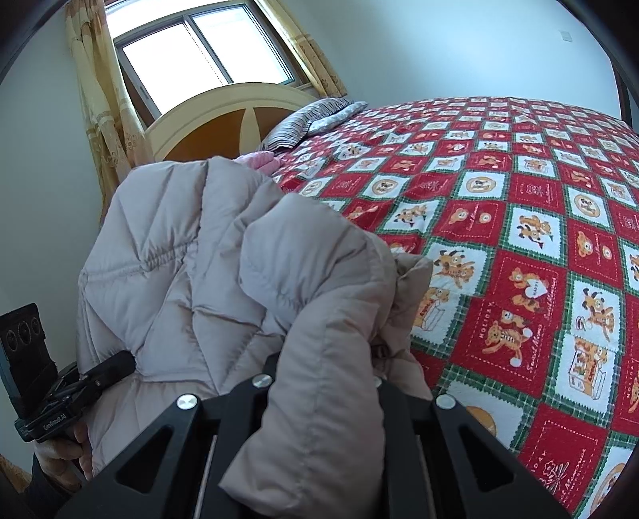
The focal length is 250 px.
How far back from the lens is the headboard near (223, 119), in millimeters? 1110 millimeters
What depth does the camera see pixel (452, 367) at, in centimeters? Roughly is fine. 17 centimeters
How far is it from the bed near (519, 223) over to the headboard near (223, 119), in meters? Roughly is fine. 1.41 meters
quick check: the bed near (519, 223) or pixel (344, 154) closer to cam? the bed near (519, 223)
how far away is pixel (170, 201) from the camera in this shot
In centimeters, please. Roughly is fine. 13 centimeters
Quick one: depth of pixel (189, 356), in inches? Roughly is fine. 5 inches
